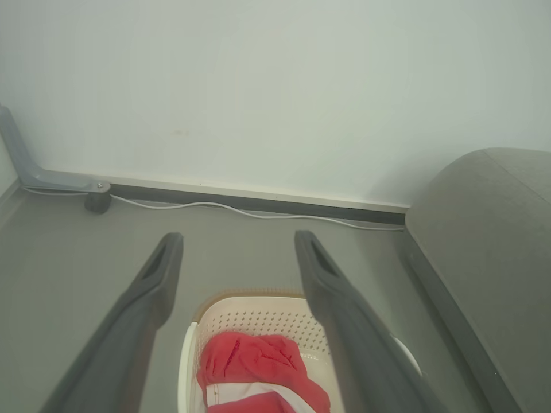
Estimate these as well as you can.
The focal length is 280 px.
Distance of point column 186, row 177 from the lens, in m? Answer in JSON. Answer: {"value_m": 0.735}
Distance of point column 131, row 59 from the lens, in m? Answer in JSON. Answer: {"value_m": 0.532}
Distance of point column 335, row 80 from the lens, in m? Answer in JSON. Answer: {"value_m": 0.614}
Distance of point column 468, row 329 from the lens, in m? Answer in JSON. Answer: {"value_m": 0.526}
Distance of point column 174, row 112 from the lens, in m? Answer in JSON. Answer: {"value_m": 0.616}
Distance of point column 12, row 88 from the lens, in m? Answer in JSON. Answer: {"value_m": 0.526}
